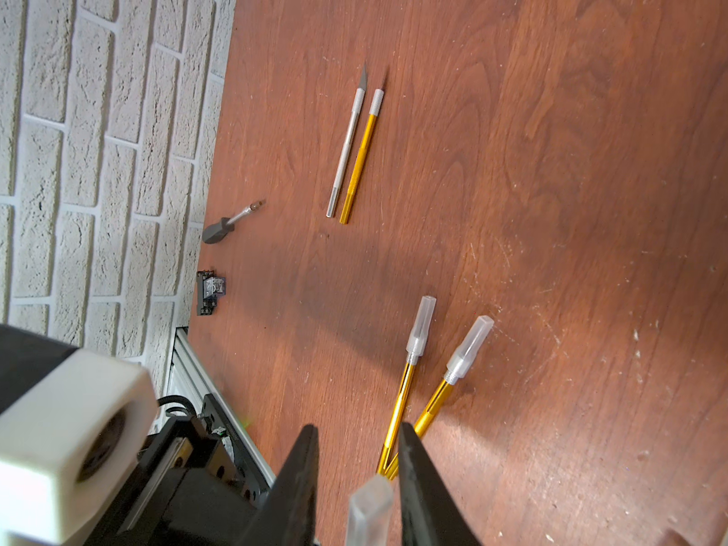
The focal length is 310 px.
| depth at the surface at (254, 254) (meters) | 0.417 |
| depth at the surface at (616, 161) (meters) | 0.154 |
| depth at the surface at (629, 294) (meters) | 0.149 |
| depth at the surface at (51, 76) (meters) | 0.428 |
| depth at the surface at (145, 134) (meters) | 0.521 |
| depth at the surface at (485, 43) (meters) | 0.204 |
